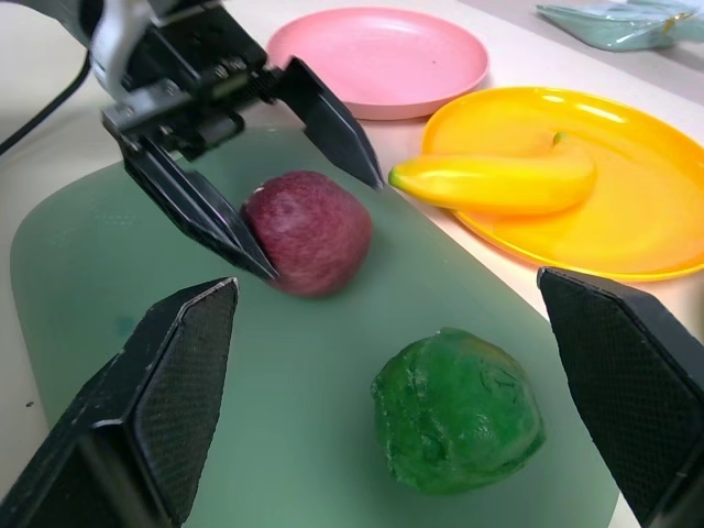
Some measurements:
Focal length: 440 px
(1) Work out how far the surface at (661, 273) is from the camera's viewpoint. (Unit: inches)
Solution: about 9.0in
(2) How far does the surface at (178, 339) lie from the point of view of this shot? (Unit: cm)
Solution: about 6.7cm
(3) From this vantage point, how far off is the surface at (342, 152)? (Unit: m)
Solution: about 0.216m
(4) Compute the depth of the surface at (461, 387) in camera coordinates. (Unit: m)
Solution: about 0.132m
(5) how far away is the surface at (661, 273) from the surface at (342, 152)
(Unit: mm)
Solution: about 181mm
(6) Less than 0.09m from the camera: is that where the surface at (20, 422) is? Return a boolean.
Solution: false
